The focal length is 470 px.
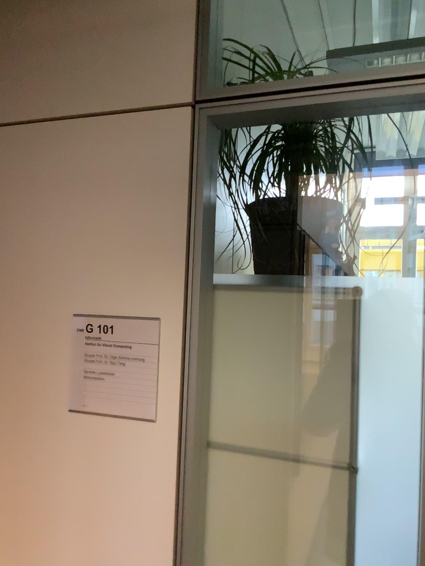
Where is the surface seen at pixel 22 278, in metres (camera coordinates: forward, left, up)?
(1.12, 0.45, 0.00)

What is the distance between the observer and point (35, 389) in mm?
1082

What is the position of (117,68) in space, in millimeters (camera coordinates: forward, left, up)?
(1051, 211, 466)

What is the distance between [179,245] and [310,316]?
0.31 m

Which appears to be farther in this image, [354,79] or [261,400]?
[261,400]

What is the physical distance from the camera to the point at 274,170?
119 centimetres

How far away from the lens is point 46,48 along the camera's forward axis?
112 centimetres

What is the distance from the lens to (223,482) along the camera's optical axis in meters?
1.03

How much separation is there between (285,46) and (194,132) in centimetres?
109

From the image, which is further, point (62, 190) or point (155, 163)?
point (62, 190)

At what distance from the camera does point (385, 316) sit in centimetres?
93

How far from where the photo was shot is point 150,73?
3.35 ft

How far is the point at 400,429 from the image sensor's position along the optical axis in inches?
35.7

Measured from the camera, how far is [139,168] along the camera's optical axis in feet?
3.34

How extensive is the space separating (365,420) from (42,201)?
2.82ft

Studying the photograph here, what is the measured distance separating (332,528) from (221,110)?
878mm

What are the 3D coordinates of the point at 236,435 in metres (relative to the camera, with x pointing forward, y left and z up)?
(1.02, -0.05, -0.35)

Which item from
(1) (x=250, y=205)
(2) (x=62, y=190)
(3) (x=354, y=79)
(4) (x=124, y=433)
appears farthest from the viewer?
(1) (x=250, y=205)

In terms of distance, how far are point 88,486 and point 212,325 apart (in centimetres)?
44

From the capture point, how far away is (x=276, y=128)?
122 cm

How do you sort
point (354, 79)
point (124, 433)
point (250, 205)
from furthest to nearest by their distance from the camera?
point (250, 205) → point (124, 433) → point (354, 79)

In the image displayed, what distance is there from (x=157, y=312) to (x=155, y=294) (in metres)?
0.04
